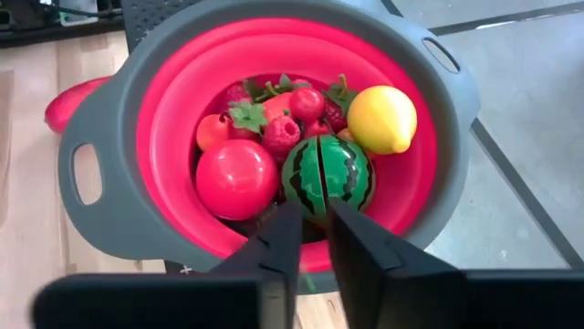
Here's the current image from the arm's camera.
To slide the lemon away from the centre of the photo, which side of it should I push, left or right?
left
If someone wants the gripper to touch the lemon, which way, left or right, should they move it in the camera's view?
right
